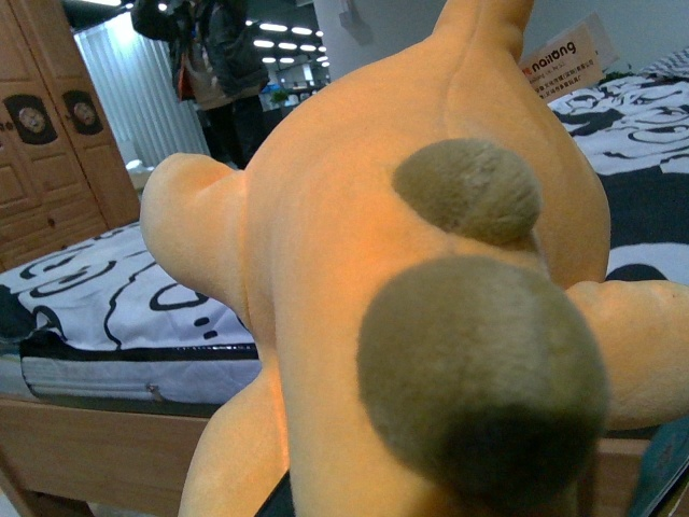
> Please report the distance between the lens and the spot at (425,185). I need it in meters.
Approximately 0.063 m.
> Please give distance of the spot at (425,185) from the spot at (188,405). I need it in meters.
Approximately 0.449 m.
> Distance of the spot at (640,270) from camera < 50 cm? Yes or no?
Yes.
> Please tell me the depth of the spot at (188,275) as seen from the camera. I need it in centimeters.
Approximately 13.3 cm.
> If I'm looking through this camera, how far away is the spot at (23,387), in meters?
Approximately 0.526 m.
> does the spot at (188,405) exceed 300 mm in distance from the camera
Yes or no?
Yes.
